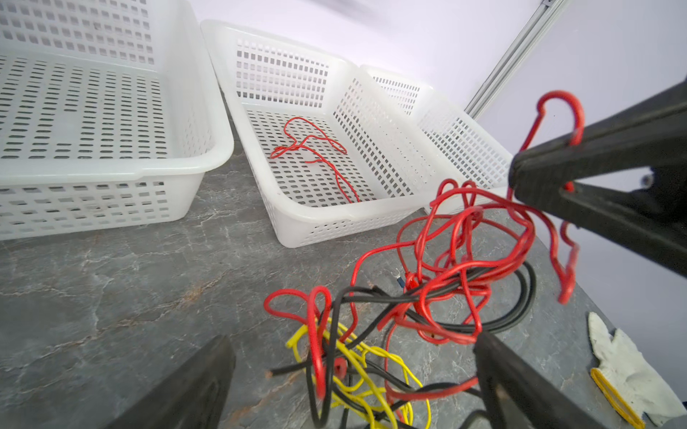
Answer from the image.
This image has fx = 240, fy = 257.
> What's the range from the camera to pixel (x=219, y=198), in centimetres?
I'd estimate 29.2 centimetres.
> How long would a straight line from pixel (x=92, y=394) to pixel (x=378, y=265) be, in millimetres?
Approximately 267 millimetres.
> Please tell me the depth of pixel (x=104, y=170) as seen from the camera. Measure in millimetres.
I'd estimate 147 millimetres.
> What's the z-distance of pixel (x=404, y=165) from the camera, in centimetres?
37.9 centimetres from the camera.
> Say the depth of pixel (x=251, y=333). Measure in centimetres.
I'd say 22.1 centimetres.
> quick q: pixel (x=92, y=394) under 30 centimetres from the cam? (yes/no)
Yes
